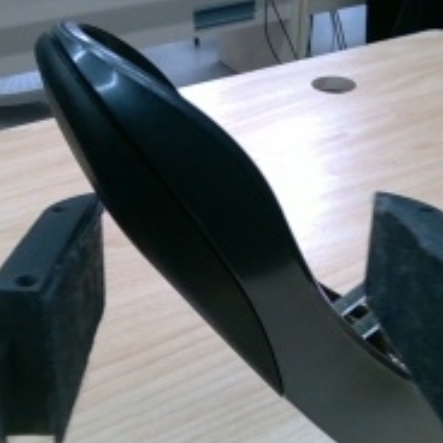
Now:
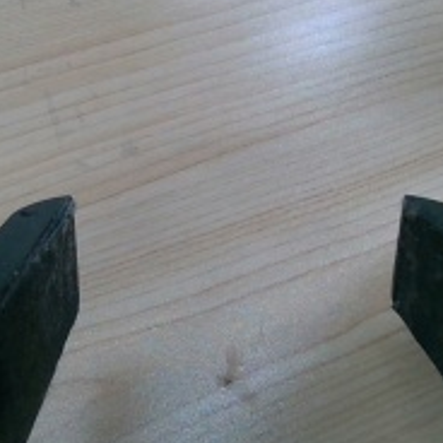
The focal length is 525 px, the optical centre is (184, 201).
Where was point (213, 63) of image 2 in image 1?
[133, 402]
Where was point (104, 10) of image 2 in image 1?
hidden
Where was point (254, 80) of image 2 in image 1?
[161, 417]
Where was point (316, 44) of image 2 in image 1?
[207, 380]
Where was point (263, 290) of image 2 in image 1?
out of view
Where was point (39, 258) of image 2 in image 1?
on the gripper
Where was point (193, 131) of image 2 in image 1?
out of view
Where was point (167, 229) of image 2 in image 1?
out of view
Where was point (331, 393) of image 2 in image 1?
out of view
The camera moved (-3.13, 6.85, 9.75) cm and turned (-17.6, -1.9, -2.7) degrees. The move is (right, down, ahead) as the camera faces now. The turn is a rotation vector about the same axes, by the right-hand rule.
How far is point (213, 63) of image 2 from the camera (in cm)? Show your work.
In image 1: (133, 402)
Lens distortion: small
Corrected for the turn = (133, 402) rotated by (17.6, 1.9, 2.7) degrees = (148, 229)
Disparity in y = 229 - 63 = 166 px
Pixels from centre = 229 - 201 = 28 px
Depth = (focal length * move down - pixels from centre * move ahead) / disparity = (525 * 6.85 - 28 * 9.75) / 166 = (3596.25 - 273) / 166 = 3323.25 / 166 = 20.0 cm
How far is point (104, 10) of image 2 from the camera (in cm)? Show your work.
In image 1: hidden, so can't triangulate
Depth by eye ~ 22.4 cm
